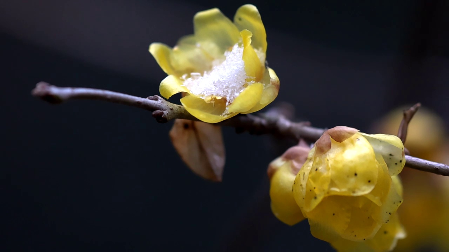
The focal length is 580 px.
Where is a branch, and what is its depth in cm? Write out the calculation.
Location: (111, 96)
Opposite edges: (33, 89), (195, 119)
Size in pixels = √((195 − 33)² + (119 − 89)²) = 165 px
Actual size ≈ 2.5 cm
Depth = focal length × actual size ÷ size in pixels = 580 × 2.5 ÷ 165 = 8.8 cm
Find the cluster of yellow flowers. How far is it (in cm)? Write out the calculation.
Location: (342, 189)
Opposite edges: (268, 172), (401, 202)
Size in pixels = √((401 − 268)² + (202 − 172)²) = 136 px
Actual size ≈ 2.2 cm
Depth = focal length × actual size ÷ size in pixels = 580 × 2.2 ÷ 136 = 9.4 cm
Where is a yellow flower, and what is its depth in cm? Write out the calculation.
Location: (219, 65)
Opposite edges: (159, 86), (266, 49)
Size in pixels = √((266 − 159)² + (86 − 49)²) = 113 px
Actual size ≈ 2.1 cm
Depth = focal length × actual size ÷ size in pixels = 580 × 2.1 ÷ 113 = 10.8 cm
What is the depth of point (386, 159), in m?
0.094
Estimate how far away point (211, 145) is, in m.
0.118
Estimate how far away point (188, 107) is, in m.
0.097
